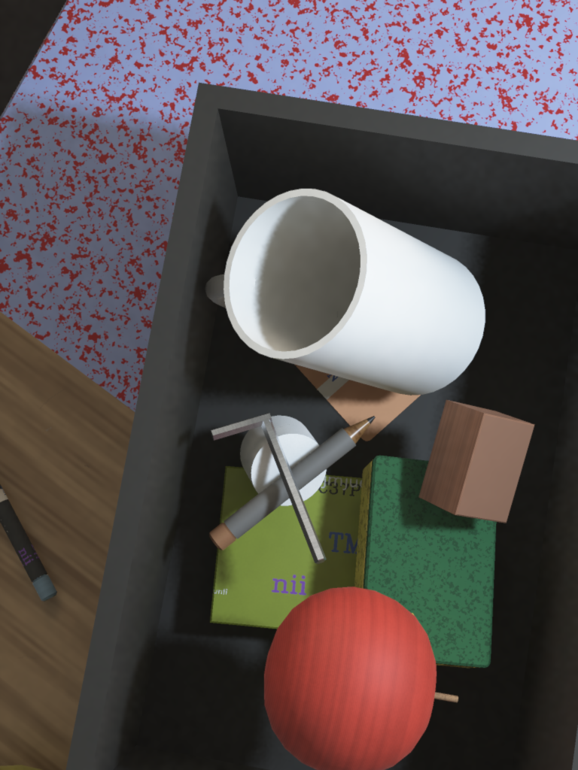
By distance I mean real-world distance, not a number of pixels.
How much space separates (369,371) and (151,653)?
18.1cm

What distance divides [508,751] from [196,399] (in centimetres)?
22.7

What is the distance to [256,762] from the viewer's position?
542 mm

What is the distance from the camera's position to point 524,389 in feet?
1.856

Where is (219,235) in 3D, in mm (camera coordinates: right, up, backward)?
(-33, 72, -539)

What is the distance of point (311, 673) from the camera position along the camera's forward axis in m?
0.406

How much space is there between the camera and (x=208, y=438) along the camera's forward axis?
0.566 meters

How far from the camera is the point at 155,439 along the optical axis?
450mm

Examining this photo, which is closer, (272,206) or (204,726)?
(272,206)

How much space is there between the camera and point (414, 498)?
0.500 m

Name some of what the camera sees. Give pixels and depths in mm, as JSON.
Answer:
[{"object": "hex key", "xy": [284, 474], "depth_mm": 486}, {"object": "mug", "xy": [315, 282], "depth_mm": 520}]

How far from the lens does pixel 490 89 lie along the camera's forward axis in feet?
1.946

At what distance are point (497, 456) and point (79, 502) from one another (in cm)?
21.8

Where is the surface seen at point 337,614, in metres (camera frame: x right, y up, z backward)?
(0.018, -0.085, -0.417)

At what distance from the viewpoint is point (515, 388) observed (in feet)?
1.857

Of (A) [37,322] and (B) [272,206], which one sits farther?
(A) [37,322]

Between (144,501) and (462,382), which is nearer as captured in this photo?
(144,501)

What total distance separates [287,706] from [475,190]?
0.246m
